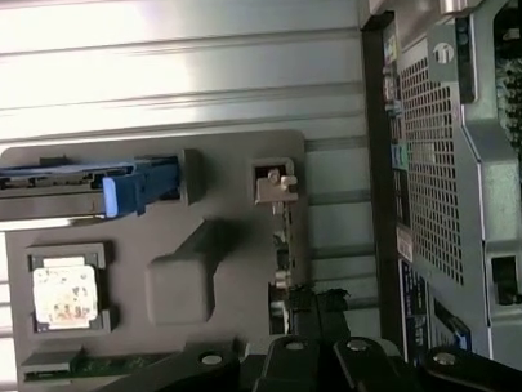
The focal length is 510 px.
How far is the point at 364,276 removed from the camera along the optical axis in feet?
1.235

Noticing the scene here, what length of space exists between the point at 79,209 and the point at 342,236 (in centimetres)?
20.7

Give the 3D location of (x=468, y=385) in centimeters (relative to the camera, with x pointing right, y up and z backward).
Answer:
(3.8, -3.5, -9.4)

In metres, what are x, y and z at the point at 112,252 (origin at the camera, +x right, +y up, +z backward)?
(-0.106, -0.040, -0.374)

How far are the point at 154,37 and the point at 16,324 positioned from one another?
230 millimetres

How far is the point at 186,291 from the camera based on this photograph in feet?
0.757

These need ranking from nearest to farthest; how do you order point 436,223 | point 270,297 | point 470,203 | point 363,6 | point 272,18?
1. point 470,203
2. point 436,223
3. point 270,297
4. point 363,6
5. point 272,18

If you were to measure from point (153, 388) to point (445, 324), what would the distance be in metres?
0.275

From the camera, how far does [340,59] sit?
359 mm

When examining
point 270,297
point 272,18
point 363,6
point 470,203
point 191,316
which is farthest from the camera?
point 272,18

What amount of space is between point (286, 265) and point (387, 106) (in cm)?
12.7

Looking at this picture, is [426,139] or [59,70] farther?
[59,70]

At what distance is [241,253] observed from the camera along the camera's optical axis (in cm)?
37.3

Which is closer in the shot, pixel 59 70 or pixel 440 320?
pixel 440 320

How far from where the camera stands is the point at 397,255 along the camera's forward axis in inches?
13.97

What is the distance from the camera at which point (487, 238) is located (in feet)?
0.658

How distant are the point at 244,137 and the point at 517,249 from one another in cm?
20.9

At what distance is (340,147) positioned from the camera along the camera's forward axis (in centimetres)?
36.7

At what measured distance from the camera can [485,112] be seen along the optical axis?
210 mm

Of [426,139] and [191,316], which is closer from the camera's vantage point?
[191,316]

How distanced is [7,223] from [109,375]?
0.546 ft

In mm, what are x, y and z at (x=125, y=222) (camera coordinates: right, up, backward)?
(-97, -18, -372)

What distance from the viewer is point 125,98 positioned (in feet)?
1.211
